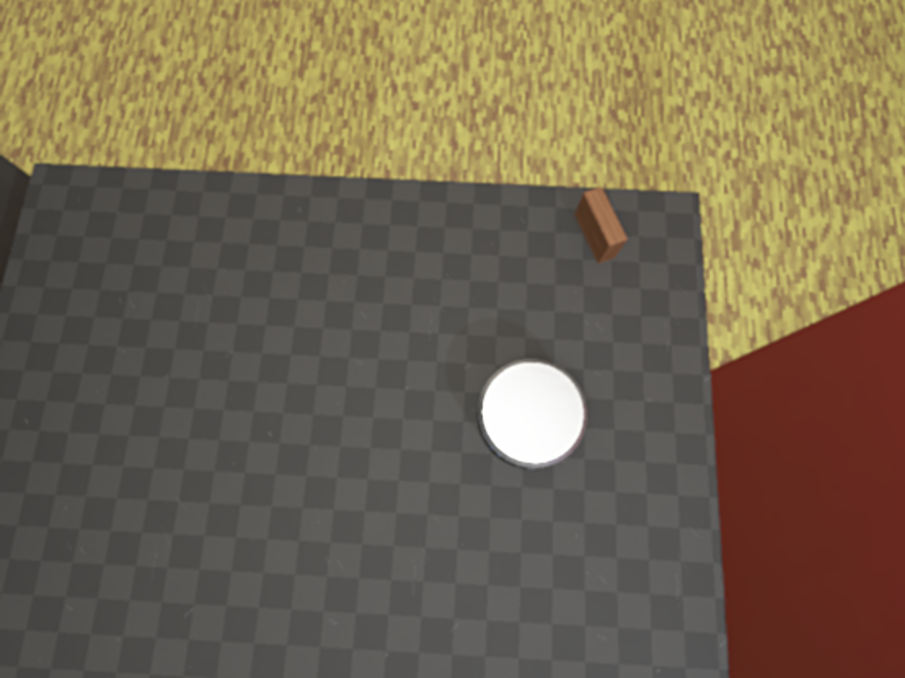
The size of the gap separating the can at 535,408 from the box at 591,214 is 11 cm.
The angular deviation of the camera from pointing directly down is 15 deg.
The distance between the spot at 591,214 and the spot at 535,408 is 17 cm.
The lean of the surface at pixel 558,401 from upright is 90 deg.
